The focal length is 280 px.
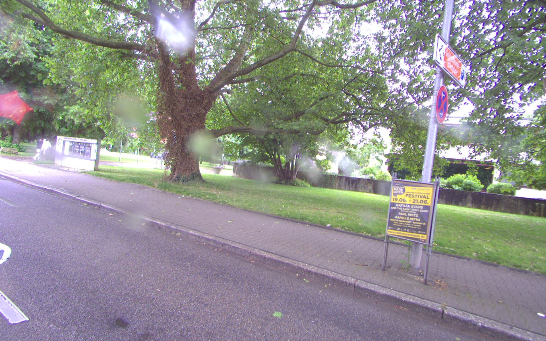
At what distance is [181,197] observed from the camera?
1049 centimetres

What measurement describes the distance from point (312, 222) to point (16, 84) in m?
32.5

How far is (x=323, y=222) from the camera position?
7815mm

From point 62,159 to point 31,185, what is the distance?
24.6ft

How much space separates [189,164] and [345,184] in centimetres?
1637

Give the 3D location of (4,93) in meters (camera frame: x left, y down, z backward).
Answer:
(24.17, -7.28, -25.15)

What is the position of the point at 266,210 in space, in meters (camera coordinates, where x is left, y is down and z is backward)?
(0.24, 1.00, -8.97)

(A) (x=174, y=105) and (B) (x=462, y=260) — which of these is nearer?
(B) (x=462, y=260)

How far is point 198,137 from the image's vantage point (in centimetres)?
1359

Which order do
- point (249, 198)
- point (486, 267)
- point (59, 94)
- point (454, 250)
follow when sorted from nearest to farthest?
point (486, 267), point (454, 250), point (249, 198), point (59, 94)

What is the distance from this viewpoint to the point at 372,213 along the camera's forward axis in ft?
35.9

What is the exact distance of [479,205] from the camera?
21748 mm

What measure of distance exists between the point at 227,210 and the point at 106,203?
3.48 meters

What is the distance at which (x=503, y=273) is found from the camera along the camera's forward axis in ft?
17.6

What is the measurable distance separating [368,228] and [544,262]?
3.60m

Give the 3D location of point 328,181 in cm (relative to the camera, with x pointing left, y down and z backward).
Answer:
(-515, 31, -2644)

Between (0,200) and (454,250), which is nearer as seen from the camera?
(454,250)

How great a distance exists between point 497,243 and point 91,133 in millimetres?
37640

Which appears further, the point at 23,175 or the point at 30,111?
the point at 30,111

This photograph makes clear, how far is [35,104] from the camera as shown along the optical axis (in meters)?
26.6

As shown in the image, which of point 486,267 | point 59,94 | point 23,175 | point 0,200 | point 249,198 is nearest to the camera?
point 486,267

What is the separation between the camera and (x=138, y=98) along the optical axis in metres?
22.5

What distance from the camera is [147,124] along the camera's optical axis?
20.2m
